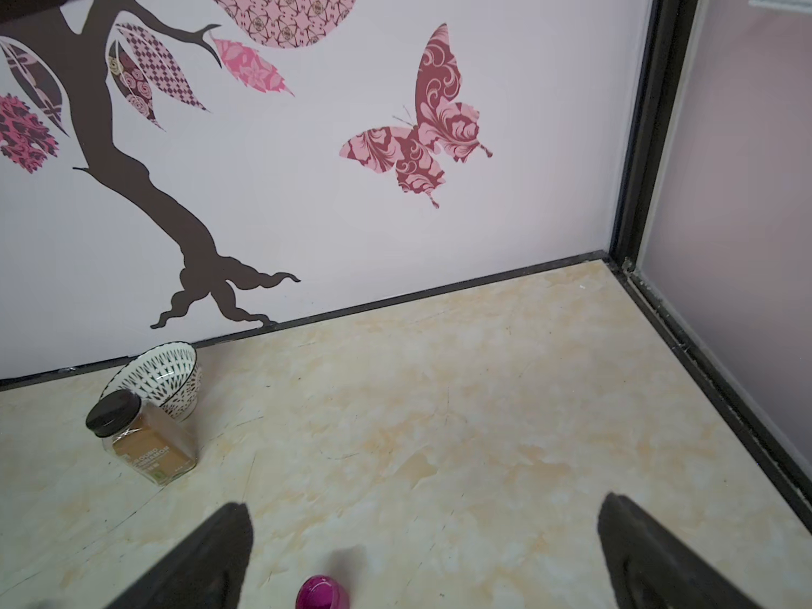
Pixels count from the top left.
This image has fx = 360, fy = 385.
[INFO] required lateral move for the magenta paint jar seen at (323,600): left
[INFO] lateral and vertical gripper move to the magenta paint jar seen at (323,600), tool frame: 7.9 centimeters left; 22.3 centimeters down
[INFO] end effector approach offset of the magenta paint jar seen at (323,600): 9.5 centimeters
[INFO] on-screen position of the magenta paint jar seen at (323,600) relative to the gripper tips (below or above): below
